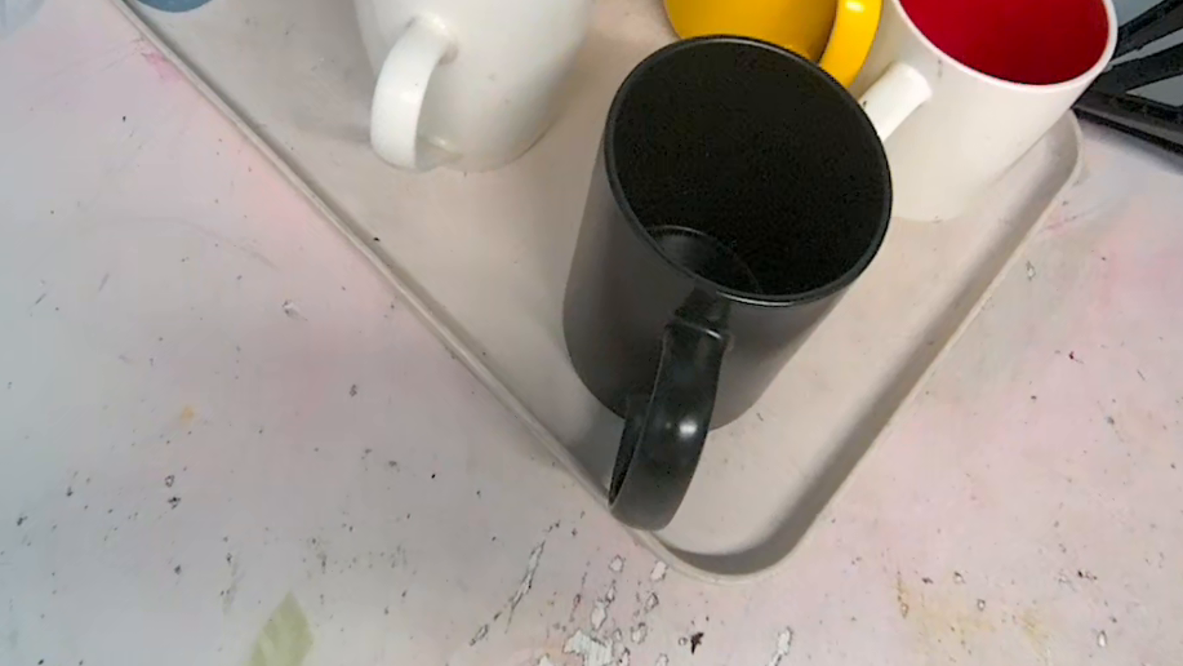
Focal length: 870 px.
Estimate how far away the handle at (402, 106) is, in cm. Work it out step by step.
Real span ≈ 4.0 cm
Edges: (387, 161), (429, 18)
Span in pixels = √((429 - 387)² + (161 - 18)²) = 149 px
Depth = focal length · real span / span in pixels = 870 · 4.0 / 149 = 23.4 cm
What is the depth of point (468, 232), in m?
0.324
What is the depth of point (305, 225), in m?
0.317
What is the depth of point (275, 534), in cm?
27.1
